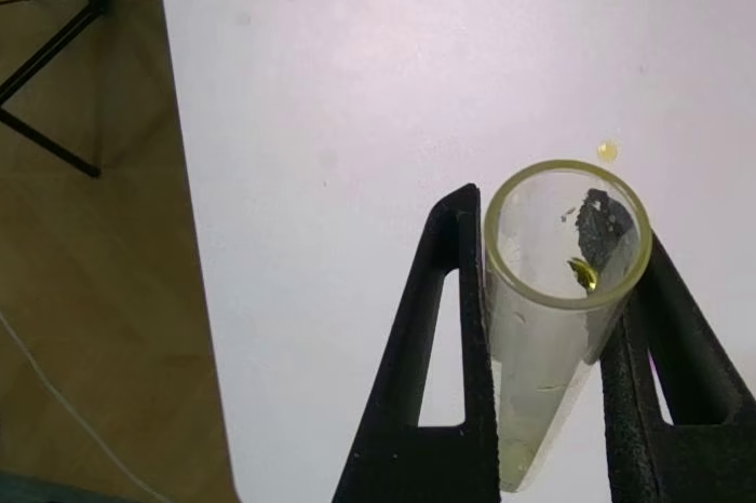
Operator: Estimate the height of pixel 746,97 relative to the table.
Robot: Its height is 0.0 cm.
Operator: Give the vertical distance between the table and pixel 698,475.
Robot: It's 29.4 cm up.
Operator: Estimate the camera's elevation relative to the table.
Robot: The camera is at 36.6 cm.
